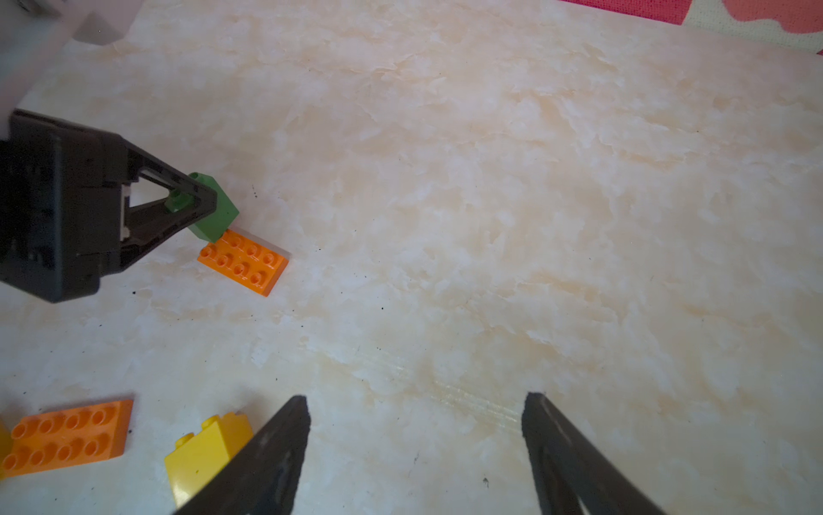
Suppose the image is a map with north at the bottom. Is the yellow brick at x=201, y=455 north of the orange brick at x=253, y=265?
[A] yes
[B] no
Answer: A
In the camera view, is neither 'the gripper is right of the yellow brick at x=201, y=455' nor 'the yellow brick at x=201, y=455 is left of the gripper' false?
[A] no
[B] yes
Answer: B
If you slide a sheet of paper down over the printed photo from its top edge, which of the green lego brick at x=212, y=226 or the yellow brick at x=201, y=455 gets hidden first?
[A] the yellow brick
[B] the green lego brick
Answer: B
